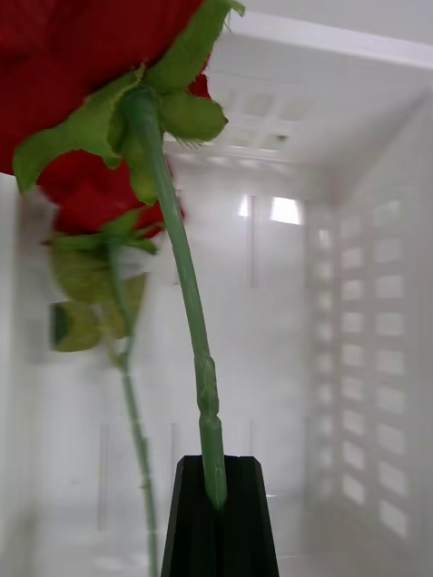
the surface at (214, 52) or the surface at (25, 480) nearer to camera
The surface at (214, 52), I think.
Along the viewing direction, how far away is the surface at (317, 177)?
Close to 30.7 cm.
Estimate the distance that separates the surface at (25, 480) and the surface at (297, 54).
Approximately 32.1 cm.
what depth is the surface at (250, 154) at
I'd say 29.3 cm.
